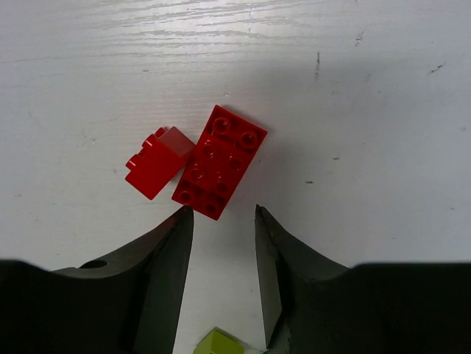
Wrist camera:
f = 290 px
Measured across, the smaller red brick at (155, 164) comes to 2.4 cm.
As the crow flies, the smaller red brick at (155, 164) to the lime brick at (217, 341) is 15.8 cm.
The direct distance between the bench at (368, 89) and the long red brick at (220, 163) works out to 9.3 cm.
